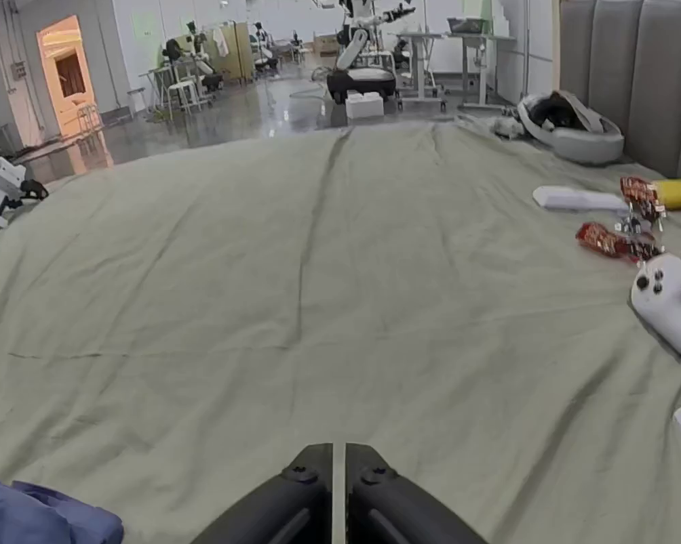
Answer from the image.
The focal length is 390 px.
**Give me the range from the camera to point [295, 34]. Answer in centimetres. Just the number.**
570.9

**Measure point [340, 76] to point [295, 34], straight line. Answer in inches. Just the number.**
114.2

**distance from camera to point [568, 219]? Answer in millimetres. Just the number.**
465

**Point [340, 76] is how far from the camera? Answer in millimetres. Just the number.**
3710

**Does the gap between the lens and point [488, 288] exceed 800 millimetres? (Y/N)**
N

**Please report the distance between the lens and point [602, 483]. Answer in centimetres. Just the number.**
18.6

